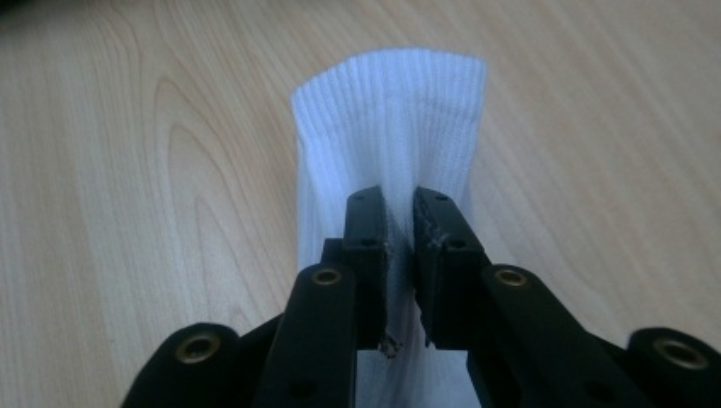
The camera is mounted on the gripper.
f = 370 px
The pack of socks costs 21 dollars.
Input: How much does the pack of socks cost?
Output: The pack of socks costs 21 dollars.
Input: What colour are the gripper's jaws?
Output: Black
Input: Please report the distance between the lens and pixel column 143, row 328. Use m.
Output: 0.137 m
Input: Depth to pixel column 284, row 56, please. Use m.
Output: 0.181 m
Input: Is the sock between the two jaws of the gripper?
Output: Yes, part of the sock is between the two jaws.
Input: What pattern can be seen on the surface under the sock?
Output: It has a wood grain pattern with curved and straight lines.
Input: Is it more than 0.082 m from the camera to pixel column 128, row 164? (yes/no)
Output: yes
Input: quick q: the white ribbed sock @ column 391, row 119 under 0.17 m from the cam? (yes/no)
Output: yes
